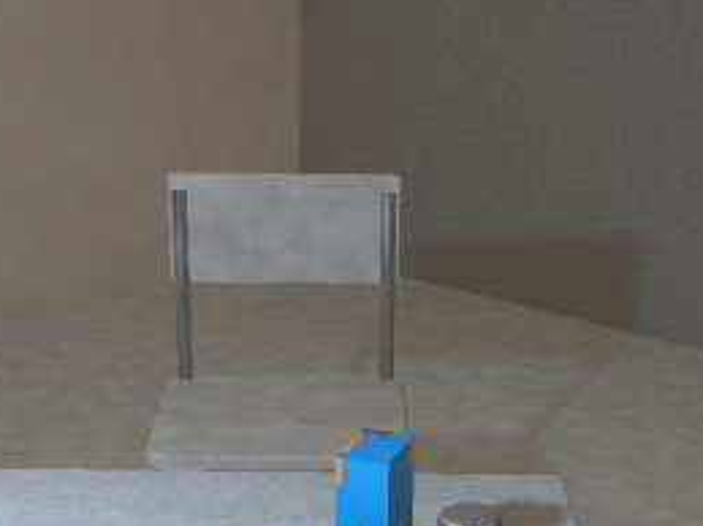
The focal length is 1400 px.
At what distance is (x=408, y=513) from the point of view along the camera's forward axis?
1.556 m

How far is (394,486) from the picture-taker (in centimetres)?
149.4

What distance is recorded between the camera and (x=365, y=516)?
1.488 metres

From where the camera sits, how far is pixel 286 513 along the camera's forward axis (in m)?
1.714

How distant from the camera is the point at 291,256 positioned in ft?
8.583
